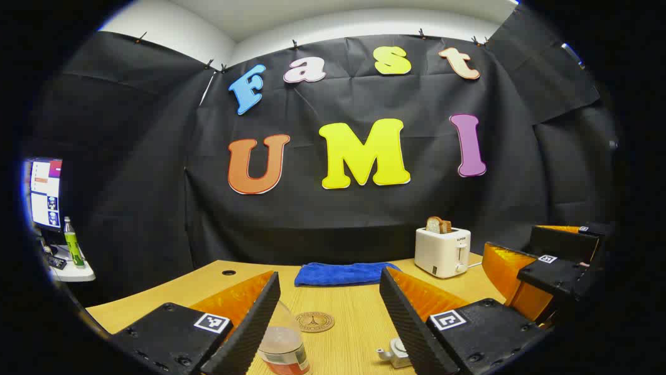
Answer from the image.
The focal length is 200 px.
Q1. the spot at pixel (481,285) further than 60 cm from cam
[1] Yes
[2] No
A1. 2

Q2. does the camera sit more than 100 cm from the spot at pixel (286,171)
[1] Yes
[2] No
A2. 2

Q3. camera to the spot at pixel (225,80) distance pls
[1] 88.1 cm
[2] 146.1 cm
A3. 1

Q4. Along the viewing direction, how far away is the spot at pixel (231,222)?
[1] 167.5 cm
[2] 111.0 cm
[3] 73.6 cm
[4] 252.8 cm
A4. 3

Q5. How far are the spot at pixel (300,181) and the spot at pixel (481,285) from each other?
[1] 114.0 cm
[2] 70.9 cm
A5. 2

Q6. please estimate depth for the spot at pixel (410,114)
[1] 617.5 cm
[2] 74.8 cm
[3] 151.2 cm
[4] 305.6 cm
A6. 2

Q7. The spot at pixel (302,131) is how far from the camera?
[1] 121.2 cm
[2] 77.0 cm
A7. 2

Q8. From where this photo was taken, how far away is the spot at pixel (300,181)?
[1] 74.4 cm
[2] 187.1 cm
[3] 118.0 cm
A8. 1

